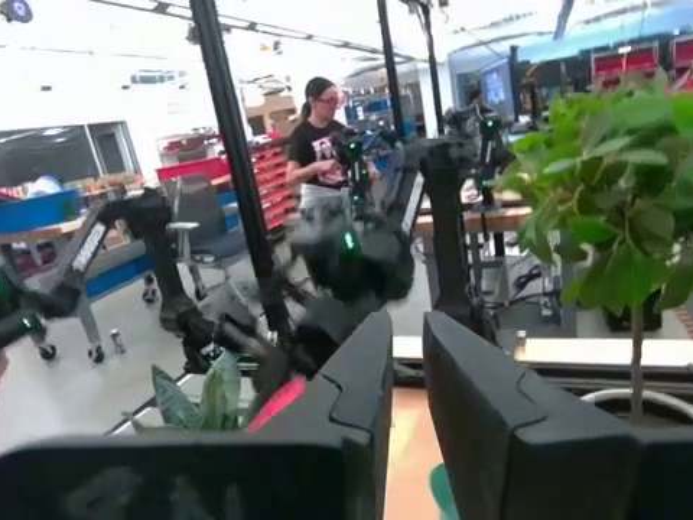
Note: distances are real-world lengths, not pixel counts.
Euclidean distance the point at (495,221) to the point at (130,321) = 3.38 m
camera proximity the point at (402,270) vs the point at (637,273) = the point at (637,273)
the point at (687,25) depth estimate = 3.93 m
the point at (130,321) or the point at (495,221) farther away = the point at (130,321)
